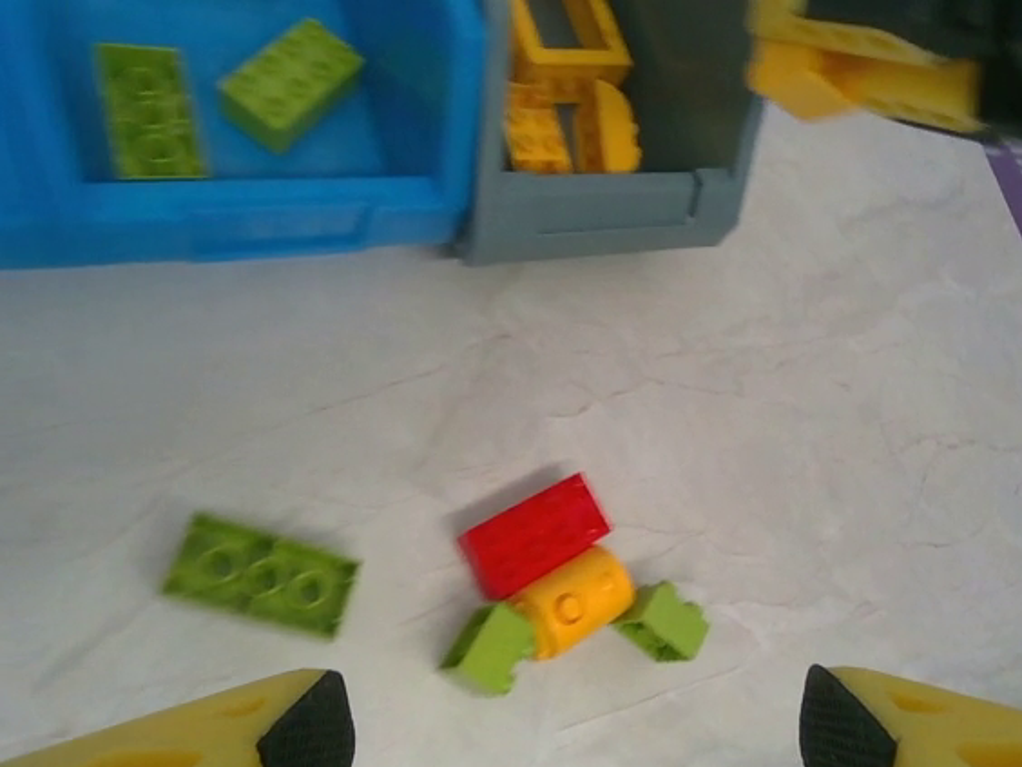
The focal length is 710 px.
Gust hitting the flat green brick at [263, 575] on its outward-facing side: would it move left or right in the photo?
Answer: right
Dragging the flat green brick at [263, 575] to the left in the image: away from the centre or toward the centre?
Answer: away from the centre
